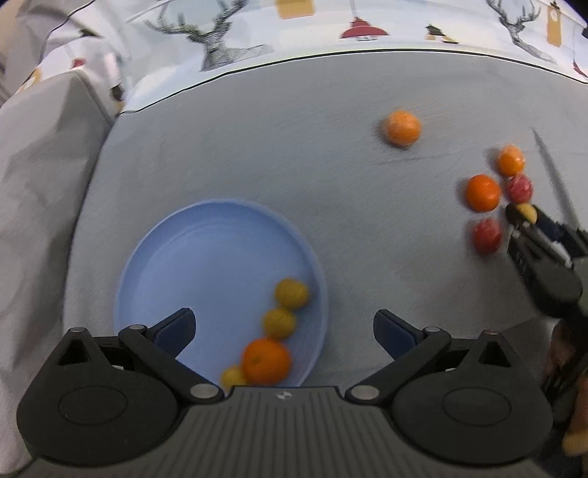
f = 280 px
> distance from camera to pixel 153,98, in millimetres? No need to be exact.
370
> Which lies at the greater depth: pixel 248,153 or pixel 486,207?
pixel 248,153
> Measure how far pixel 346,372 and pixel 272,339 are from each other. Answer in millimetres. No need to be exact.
67
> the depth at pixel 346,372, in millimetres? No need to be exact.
201
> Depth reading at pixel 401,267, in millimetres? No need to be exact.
222
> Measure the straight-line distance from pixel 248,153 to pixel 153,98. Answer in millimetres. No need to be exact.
244
